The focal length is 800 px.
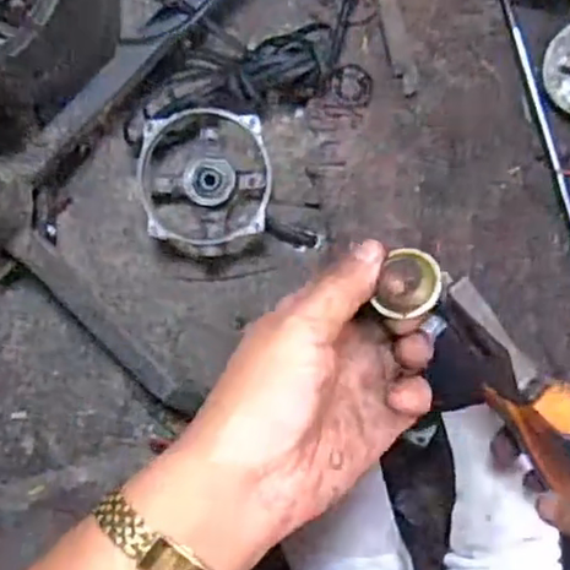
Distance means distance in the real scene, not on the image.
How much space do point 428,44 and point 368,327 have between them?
0.244m

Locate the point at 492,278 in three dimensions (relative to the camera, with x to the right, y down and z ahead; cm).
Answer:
(13.6, -0.4, 51.6)

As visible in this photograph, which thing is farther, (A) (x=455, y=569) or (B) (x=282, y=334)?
(A) (x=455, y=569)

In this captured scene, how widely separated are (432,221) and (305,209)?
0.275 feet

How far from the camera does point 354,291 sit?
12.37 inches

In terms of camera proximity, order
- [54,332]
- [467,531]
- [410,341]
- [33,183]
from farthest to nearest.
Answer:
1. [54,332]
2. [33,183]
3. [467,531]
4. [410,341]

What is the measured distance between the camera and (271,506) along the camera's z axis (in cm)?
29.0

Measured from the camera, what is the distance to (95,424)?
55.7 centimetres

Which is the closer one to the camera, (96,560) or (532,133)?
(96,560)

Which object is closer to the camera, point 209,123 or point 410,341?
point 410,341

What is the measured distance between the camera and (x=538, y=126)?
502mm

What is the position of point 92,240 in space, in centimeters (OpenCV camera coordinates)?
(-13.0, -3.0, 55.0)

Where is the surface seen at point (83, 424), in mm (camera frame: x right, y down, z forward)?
(-138, 96, 558)

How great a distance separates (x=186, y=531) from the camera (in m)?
0.279

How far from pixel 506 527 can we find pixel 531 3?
31.8 centimetres

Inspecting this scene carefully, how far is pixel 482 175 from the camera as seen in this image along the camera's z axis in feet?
1.680

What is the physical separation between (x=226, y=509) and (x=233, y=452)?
0.020m

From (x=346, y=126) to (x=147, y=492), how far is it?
1.000ft

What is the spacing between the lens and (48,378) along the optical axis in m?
0.561

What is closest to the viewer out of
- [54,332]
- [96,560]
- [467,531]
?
[96,560]

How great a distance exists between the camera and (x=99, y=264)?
55.0 cm

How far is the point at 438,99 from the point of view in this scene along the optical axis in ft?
1.672

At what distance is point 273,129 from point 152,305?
0.145m
